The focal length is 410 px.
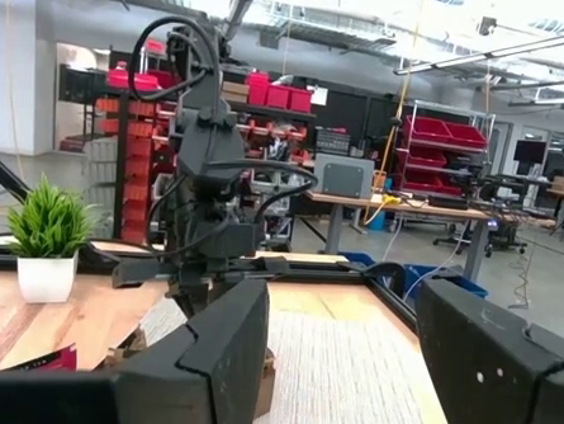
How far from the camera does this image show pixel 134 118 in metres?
2.84

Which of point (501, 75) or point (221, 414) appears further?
point (501, 75)

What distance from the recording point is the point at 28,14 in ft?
14.89

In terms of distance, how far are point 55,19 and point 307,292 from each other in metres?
5.21

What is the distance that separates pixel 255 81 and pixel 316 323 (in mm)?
1865

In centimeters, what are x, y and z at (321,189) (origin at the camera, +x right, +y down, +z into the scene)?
(22.5, -12.4, 231.9)

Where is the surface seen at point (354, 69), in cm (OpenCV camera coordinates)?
(91.4, -179.1, 515.1)

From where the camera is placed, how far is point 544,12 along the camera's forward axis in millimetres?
4004

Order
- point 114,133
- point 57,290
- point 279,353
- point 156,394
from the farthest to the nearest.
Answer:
point 114,133 → point 57,290 → point 279,353 → point 156,394

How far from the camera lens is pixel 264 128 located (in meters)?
2.24

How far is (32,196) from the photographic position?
0.57 m

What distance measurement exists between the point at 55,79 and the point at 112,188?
2636 mm

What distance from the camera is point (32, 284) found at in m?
0.57

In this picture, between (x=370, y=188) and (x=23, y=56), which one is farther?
(x=23, y=56)

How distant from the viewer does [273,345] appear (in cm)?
54.4

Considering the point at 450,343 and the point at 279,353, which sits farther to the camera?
the point at 279,353

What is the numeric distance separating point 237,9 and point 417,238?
3202 millimetres

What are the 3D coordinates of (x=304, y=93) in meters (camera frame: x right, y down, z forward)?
(0.130, -0.656, 2.287)

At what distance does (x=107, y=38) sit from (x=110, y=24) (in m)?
0.16

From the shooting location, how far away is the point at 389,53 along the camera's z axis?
16.638 ft

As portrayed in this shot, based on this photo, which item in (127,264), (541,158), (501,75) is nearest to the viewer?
(127,264)

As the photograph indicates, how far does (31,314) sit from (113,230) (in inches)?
100.37

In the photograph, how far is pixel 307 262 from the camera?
840 mm
